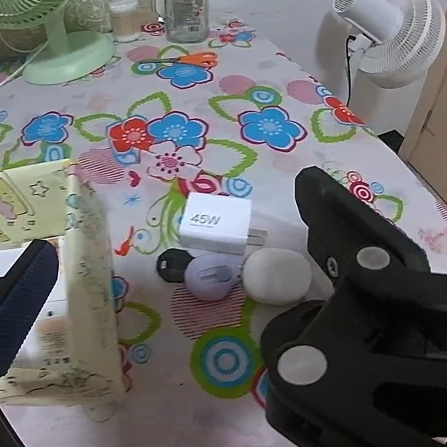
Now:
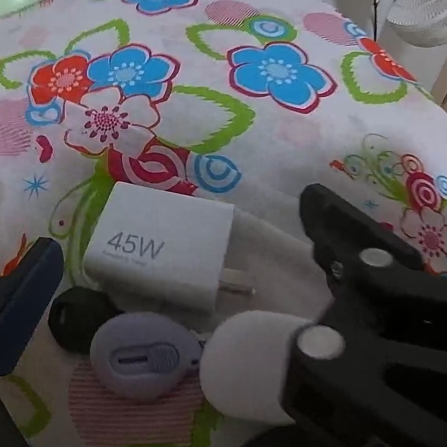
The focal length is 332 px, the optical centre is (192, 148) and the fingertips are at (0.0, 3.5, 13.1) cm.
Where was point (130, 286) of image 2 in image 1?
[203, 240]
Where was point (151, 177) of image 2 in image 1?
[204, 191]
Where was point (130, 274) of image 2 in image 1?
[203, 234]
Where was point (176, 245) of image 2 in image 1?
[225, 218]
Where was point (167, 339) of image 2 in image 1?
[225, 264]
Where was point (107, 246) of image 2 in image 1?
[191, 221]
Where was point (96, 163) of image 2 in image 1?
[171, 185]
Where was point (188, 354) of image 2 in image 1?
[236, 271]
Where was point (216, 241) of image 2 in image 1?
[245, 217]
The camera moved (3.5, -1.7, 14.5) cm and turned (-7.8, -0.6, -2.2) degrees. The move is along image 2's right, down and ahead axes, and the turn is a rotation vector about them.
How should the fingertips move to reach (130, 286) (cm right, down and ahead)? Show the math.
Match in image 1: (203, 240)
Lens distortion: noticeable, but triangulation still works here
Corrected for the turn = (203, 240) rotated by (7.8, 0.6, 2.2) degrees = (204, 193)
Disparity in y = 193 - 286 = -93 px
Pixels from centre = 193 - 148 = 45 px
Depth = (focal length * move down - pixels from centre * move ahead) / disparity = (332 * (-1.7) - 45 * 14.5) / (-93) = (-564.4 - 652.5) / (-93) = -1216.9 / (-93) = 13.1 cm
Right of the camera ~ -2.6 cm
Down from the camera ~ 5.9 cm
Offset = (right, down, depth) - fingertips = (-2.6, 5.9, 13.1) - (0.0, 3.5, 13.1) = (-2.6, 2.4, 0.0) cm
Between the fingers? no
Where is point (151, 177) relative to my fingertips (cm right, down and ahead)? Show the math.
Match in image 1: (204, 191)
Lens distortion: small
Corrected for the turn = (204, 191) rotated by (7.8, 0.6, 2.2) degrees = (207, 146)
Disparity in x = 207 - 151 = 56 px
Pixels from centre = 207 - 192 = 15 px
Depth = (focal length * move right - pixels from centre * move ahead) / disparity = (332 * 3.5 - 15 * 14.5) / 56 = (1162 - 217.5) / 56 = 944.5 / 56 = 16.9 cm
Right of the camera = (x - centre x) * depth / focal length = (151 - 192) * 16.9 / 332 = -2.1 cm
Down from the camera = (y - centre y) * depth / focal length = (177 - 148) * 16.9 / 332 = 1.5 cm
Offset = (right, down, depth) - fingertips = (-2.1, 1.5, 16.9) - (0.0, 3.5, 13.1) = (-2.1, -2.0, 3.8) cm
Between the fingers? no
